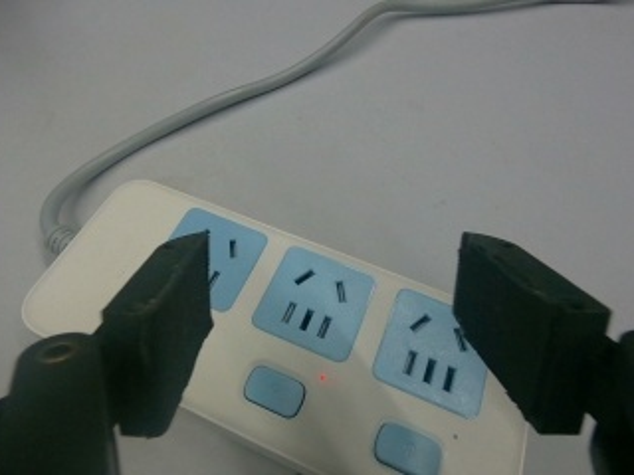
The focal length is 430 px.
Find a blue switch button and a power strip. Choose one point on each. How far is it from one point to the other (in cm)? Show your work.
Blue switch button: at (274, 390), depth ≈ 13.1 cm
Power strip: at (341, 377), depth ≈ 13.4 cm
Offset in the image plane ≈ 2.1 cm
Depth offset = 13.4 - 13.1 = 0.3 cm
Distance = √(offset in the image plane² + depth offset²) = √(2.1² + 0.3²) = 2.1 cm
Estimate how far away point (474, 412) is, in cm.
12.9
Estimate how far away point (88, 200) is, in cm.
20.5
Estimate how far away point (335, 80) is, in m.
0.26
